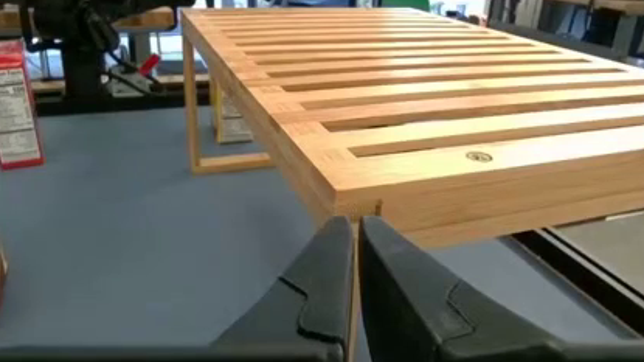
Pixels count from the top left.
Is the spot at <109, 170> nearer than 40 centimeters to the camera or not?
nope

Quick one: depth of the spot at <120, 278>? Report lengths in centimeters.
about 36.4 centimeters

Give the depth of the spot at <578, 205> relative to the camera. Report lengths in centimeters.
about 16.9 centimeters

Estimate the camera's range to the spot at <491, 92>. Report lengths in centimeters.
about 21.9 centimeters

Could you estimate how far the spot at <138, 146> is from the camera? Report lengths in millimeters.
about 613 millimeters

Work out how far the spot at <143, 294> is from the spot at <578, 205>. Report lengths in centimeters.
about 28.4 centimeters

